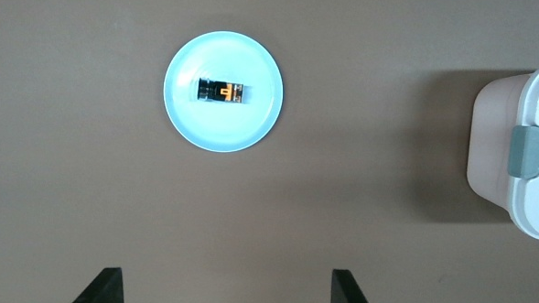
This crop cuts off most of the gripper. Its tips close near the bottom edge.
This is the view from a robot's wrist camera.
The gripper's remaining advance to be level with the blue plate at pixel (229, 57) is 40.9 centimeters.
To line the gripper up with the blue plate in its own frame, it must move 18.0 centimeters up.
